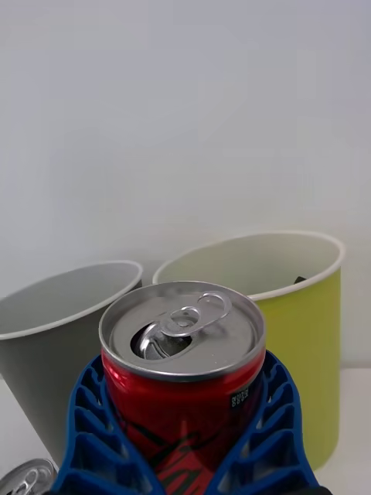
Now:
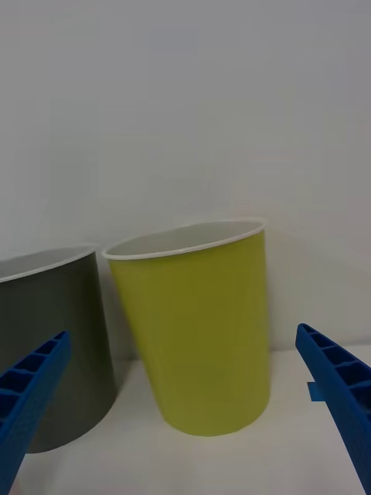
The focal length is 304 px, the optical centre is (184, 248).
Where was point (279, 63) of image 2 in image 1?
[350, 38]
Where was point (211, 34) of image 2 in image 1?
[264, 6]
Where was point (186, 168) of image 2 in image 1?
[233, 169]
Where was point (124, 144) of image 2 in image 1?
[161, 144]
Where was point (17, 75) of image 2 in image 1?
[36, 69]
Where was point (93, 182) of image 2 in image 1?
[128, 188]
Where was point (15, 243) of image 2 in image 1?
[46, 253]
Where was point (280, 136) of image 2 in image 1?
[347, 129]
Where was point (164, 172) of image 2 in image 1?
[207, 174]
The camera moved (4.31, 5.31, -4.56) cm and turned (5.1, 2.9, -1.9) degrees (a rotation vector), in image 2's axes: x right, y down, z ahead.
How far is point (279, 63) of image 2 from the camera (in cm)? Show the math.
In image 1: (350, 38)
Lens distortion: small
Corrected for the turn = (350, 38) rotated by (-5.1, -2.9, 1.9) degrees = (328, 85)
Parallax in x = 328 - 279 = 49 px
Pixels from centre = 328 - 184 = 144 px
Depth = (focal length * move right - pixels from centre * move ahead) / parallax = (304 * 4.31 - 144 * (-4.56)) / 49 = (1310.24 - (-656.64)) / 49 = 1966.88 / 49 = 40.1 cm
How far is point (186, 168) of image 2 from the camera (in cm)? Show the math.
In image 1: (233, 169)
Lens distortion: small
Corrected for the turn = (233, 169) rotated by (-5.1, -2.9, 1.9) degrees = (219, 199)
Parallax in x = 219 - 186 = 33 px
Pixels from centre = 219 - 184 = 35 px
Depth = (focal length * move right - pixels from centre * move ahead) / parallax = (304 * 4.31 - 35 * (-4.56)) / 33 = (1310.24 - (-159.6)) / 33 = 1469.84 / 33 = 44.5 cm
